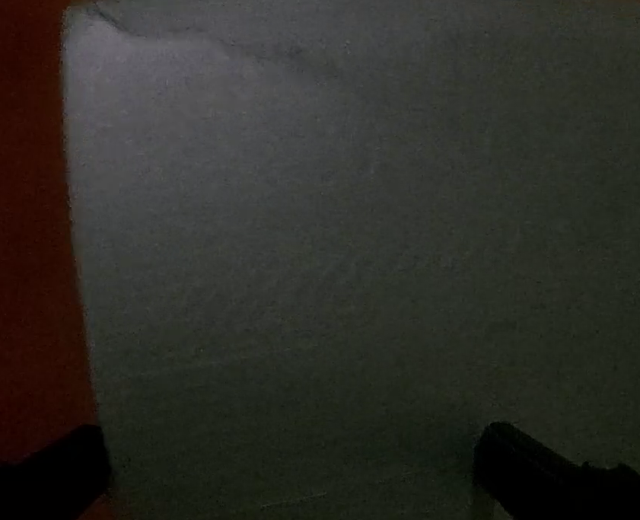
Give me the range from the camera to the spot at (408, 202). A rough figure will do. I'd estimate 6 inches.
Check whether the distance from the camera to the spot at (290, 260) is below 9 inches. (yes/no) Yes.
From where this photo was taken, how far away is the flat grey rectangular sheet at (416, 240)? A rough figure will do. 6 inches.
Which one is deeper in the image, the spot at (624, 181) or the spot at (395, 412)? the spot at (624, 181)
